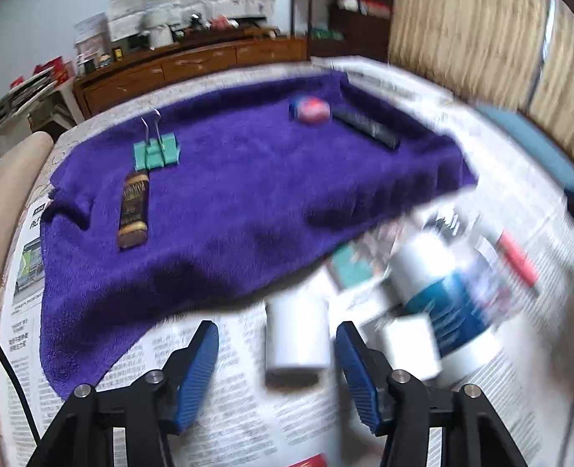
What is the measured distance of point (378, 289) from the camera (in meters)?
0.141

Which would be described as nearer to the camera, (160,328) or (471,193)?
(160,328)

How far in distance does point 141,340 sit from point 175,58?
2013mm

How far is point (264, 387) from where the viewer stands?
10.5 cm

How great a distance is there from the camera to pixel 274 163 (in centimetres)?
20.7

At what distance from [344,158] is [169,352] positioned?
0.196m

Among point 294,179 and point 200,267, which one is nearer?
point 200,267

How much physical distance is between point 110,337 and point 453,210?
0.870 ft

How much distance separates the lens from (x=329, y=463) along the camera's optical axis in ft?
0.265

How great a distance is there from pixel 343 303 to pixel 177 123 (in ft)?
0.800

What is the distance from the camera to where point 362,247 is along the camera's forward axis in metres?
0.160

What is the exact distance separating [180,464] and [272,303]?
9.3 centimetres

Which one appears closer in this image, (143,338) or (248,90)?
(143,338)

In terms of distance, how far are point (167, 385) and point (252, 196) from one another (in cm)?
13.8

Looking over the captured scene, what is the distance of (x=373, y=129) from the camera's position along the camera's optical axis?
0.781 feet

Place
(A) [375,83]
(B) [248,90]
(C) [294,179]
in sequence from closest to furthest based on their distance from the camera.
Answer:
(C) [294,179]
(B) [248,90]
(A) [375,83]

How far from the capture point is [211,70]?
5.351 ft

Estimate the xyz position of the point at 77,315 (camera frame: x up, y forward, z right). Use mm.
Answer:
(-37, 91, -103)

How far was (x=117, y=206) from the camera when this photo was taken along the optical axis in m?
0.177

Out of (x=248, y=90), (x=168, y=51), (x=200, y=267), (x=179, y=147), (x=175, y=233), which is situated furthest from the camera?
(x=168, y=51)

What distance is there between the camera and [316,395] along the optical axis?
10.3 centimetres

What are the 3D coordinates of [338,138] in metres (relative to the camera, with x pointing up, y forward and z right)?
(0.094, 0.239, 0.051)

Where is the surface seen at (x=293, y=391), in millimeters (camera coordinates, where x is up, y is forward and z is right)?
(-73, 104, 4)
